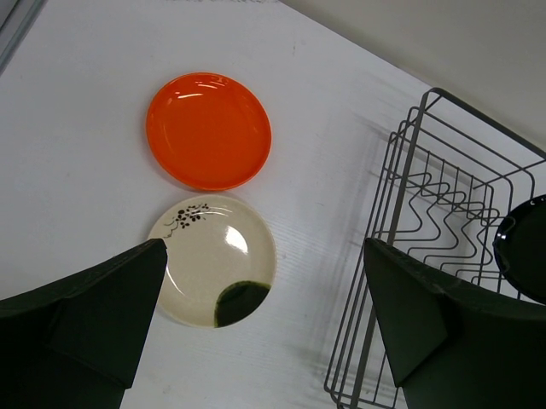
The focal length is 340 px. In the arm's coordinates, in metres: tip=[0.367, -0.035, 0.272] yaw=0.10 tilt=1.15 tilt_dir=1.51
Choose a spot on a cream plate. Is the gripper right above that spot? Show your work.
Cream plate: pixel (220, 244)
Spot straight below the gripper: (195, 271)
Offset right in the image ~ 0.027 m
Offset up in the image ~ 0.030 m
Image right, in the arm's axes = (cos(yaw), sin(yaw)) = (cos(0.10), sin(0.10)) = (0.995, 0.100)
Image up, in the arm's axes = (-sin(yaw), cos(yaw)) = (-0.100, 0.995)
Move = offset right * image right + offset up * image up = 0.027 * (0.995, 0.100) + 0.030 * (-0.100, 0.995) = (0.024, 0.033) m
Goal = tip + move = (0.367, -0.035) + (0.024, 0.033) = (0.391, -0.002) m
Length of the move = sqrt(0.024**2 + 0.033**2) = 0.041 m
Lined up (within 0.02 m)? 0.041 >= 0.02, so no
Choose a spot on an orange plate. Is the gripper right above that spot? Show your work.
Orange plate: pixel (207, 125)
Spot straight below the gripper: (195, 271)
Offset right in the image ~ 0.005 m
Offset up in the image ~ 0.178 m
Image right, in the arm's axes = (cos(yaw), sin(yaw)) = (cos(0.10), sin(0.10)) = (0.995, 0.100)
Image up, in the arm's axes = (-sin(yaw), cos(yaw)) = (-0.100, 0.995)
Move = offset right * image right + offset up * image up = 0.005 * (0.995, 0.100) + 0.178 * (-0.100, 0.995) = (-0.013, 0.178) m
Goal = tip + move = (0.367, -0.035) + (-0.013, 0.178) = (0.354, 0.143) m
Length of the move = sqrt((-0.013)**2 + 0.178**2) = 0.178 m
Lined up (within 0.02 m)? 0.178 >= 0.02, so no
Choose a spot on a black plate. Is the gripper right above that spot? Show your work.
Black plate: pixel (520, 238)
Spot straight below the gripper: (195, 271)
Offset right in the image ~ 0.401 m
Offset up in the image ~ 0.039 m
Image right, in the arm's axes = (cos(yaw), sin(yaw)) = (cos(0.10), sin(0.10)) = (0.995, 0.100)
Image up, in the arm's axes = (-sin(yaw), cos(yaw)) = (-0.100, 0.995)
Move = offset right * image right + offset up * image up = 0.401 * (0.995, 0.100) + 0.039 * (-0.100, 0.995) = (0.395, 0.079) m
Goal = tip + move = (0.367, -0.035) + (0.395, 0.079) = (0.762, 0.044) m
Length of the move = sqrt(0.395**2 + 0.079**2) = 0.403 m
Lined up (within 0.02 m)? 0.403 >= 0.02, so no
